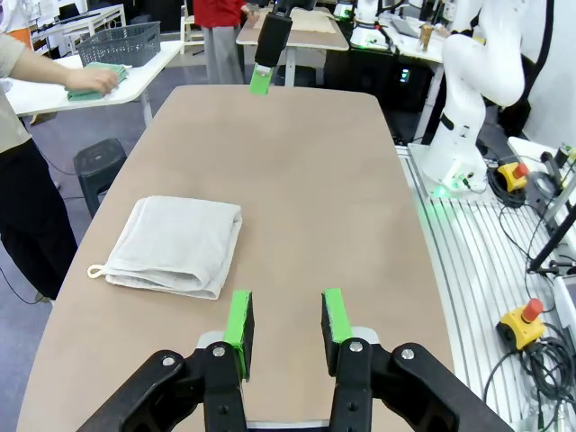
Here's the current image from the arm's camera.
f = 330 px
Give me the depth of the worktop at (306, 180). (in cm) -> 62.3 centimetres
Distance from pixel (268, 21) to the worktop at (306, 180) in cm? -> 34.7 centimetres
how much further is pixel (21, 308) than pixel (488, 275) from the cam
(in cm) -> 59.8 centimetres
Camera distance of pixel (410, 26) in cm? -> 203.6 centimetres
